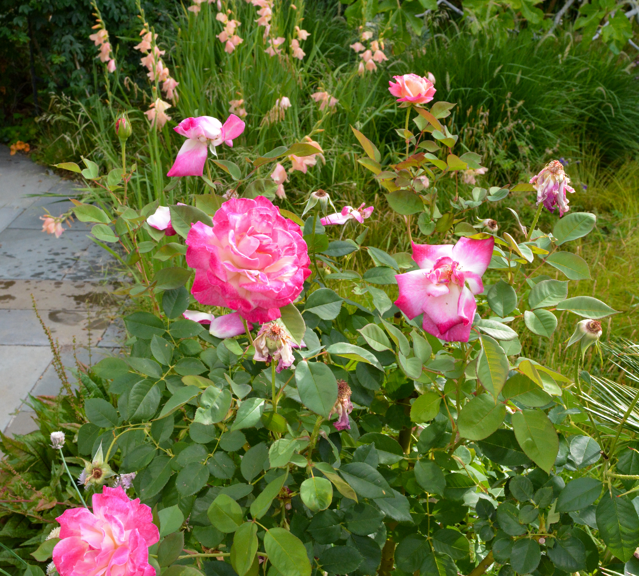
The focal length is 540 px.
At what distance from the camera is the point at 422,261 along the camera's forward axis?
698 mm

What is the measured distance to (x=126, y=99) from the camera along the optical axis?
11.3ft

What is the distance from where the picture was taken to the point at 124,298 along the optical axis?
2.70 meters

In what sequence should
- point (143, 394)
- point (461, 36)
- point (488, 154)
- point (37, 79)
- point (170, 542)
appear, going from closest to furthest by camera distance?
point (170, 542)
point (143, 394)
point (488, 154)
point (461, 36)
point (37, 79)

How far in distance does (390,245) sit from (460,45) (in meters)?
1.95

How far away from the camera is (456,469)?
0.81 metres

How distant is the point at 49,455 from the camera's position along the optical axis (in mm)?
1543

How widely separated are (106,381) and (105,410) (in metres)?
0.91

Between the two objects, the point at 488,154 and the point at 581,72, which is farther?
the point at 581,72

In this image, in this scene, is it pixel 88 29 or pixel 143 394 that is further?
pixel 88 29

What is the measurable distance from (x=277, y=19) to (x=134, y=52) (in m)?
1.77

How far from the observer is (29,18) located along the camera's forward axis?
4.48 m

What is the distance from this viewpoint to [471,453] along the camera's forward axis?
4.18 ft

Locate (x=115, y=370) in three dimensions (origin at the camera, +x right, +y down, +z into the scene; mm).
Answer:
(-307, 123, 814)

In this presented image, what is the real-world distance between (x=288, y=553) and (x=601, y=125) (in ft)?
14.5

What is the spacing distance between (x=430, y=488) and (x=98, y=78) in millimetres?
4759

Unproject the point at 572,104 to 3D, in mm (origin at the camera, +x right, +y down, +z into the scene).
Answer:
(1863, -1349, 3990)

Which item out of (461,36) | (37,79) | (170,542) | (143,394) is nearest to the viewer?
(170,542)

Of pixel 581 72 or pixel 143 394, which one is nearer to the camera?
pixel 143 394

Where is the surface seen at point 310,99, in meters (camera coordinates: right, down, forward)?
(-0.06, -1.22, 3.51)

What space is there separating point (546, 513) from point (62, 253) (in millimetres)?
3122

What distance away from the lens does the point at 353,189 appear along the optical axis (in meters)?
2.87

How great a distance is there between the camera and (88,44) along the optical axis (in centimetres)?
452
